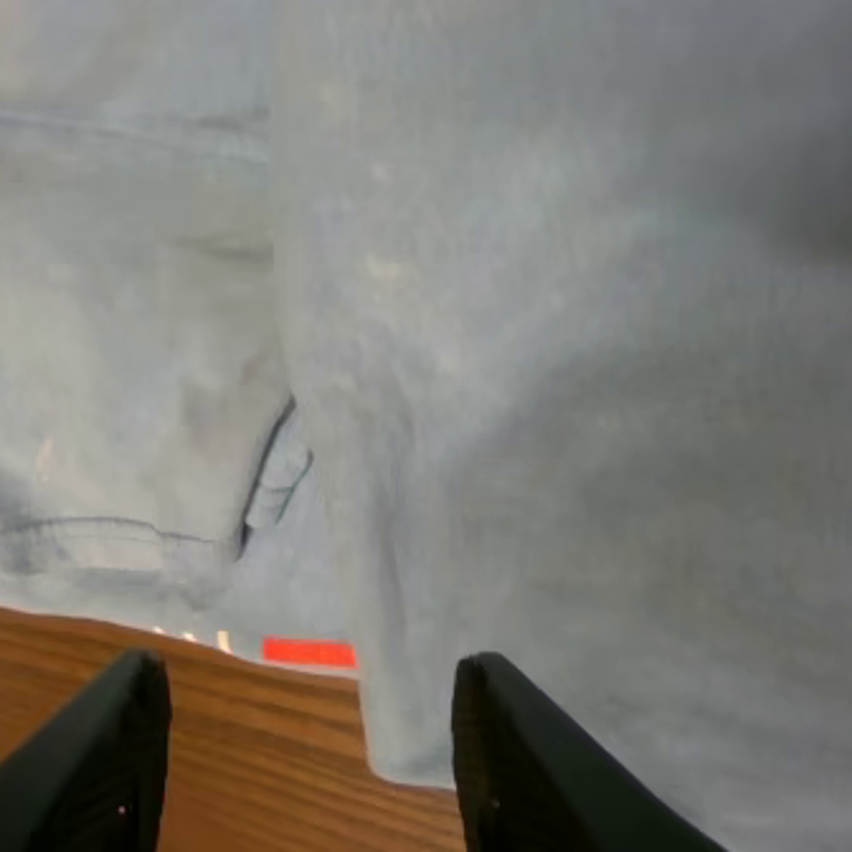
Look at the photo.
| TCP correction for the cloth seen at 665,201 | Right 7.0 cm; up 3.8 cm. |
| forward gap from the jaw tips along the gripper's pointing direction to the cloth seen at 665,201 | 9.0 cm. |
